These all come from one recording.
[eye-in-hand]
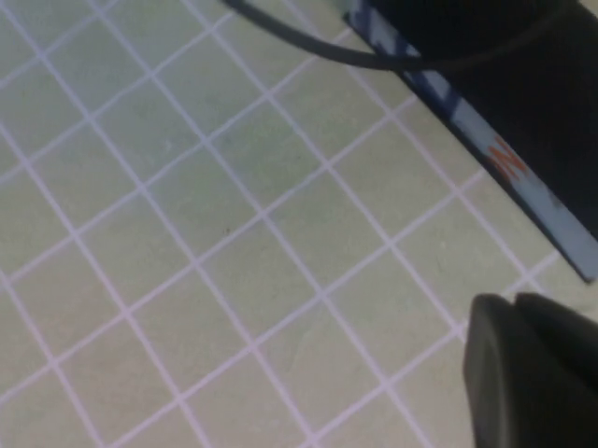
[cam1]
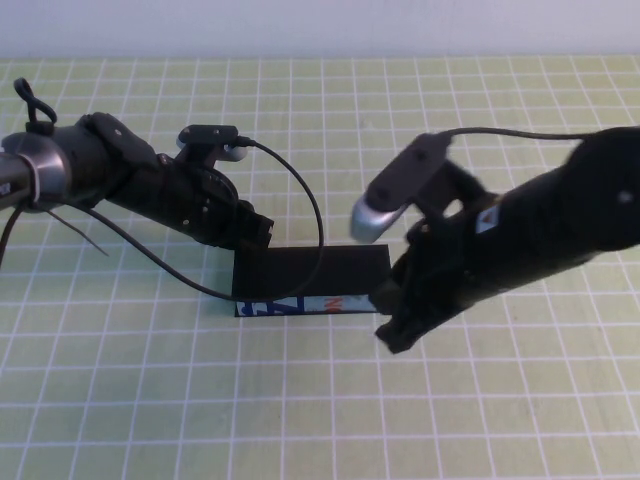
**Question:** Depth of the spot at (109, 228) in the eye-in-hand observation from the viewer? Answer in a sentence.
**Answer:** That's 28.0 cm.

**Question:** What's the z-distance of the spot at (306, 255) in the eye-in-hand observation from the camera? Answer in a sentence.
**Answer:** It's roughly 26.8 cm from the lens.

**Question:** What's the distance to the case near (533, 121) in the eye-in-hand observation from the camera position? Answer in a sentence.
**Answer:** It's 23.7 cm away.

